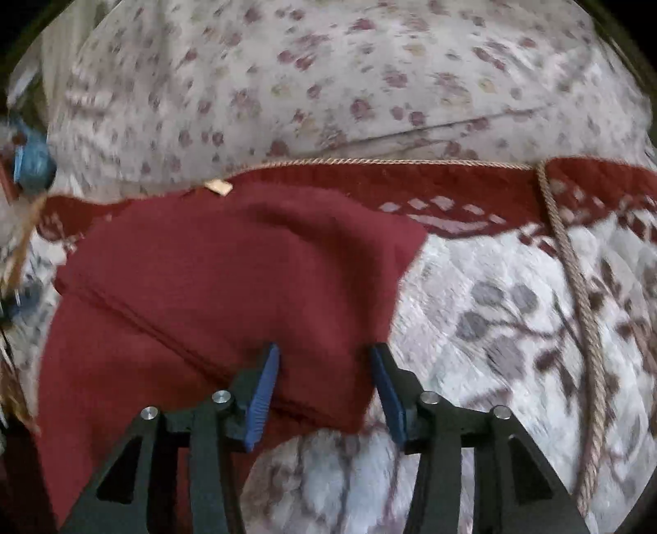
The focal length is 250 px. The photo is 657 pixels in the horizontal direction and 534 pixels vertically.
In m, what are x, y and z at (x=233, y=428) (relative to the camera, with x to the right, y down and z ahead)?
(-0.028, 0.045, 0.065)

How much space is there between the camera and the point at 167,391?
4.49 inches

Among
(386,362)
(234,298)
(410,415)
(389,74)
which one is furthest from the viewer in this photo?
(389,74)

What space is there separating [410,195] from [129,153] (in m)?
0.48

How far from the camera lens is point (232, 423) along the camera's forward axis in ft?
0.22

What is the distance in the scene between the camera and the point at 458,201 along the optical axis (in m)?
0.22

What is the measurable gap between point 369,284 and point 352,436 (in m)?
0.08

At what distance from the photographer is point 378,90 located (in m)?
0.23

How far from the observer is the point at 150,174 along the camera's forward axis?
0.34m

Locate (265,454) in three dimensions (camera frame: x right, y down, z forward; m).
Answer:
(-0.030, 0.088, 0.106)

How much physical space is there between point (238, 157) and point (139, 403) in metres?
0.32

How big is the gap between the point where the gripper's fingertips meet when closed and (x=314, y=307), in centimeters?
2.5

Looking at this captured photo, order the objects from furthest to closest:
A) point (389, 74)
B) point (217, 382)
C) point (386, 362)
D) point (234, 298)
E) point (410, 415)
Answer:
point (389, 74) → point (234, 298) → point (217, 382) → point (386, 362) → point (410, 415)

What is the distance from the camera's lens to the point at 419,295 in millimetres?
158

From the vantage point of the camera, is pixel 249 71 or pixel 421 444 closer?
pixel 421 444

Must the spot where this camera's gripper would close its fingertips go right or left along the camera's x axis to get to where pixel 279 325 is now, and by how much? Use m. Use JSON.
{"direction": "left", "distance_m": 0.024}

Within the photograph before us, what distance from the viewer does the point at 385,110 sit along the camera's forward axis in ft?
0.78

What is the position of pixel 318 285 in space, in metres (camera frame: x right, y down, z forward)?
(-0.003, 0.001, 0.140)

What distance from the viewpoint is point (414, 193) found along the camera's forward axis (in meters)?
0.24

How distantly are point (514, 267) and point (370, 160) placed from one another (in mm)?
205

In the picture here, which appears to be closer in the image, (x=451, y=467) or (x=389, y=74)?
(x=451, y=467)

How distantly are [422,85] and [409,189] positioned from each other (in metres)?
0.14

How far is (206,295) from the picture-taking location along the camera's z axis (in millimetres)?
147

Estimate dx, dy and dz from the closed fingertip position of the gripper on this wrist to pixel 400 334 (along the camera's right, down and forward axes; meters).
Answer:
(0.044, -0.006, 0.014)

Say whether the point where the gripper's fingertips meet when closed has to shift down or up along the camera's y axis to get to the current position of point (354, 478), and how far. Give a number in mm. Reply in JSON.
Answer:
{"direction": "down", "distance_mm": 60}

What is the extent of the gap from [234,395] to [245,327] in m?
0.06

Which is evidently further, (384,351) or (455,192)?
(455,192)
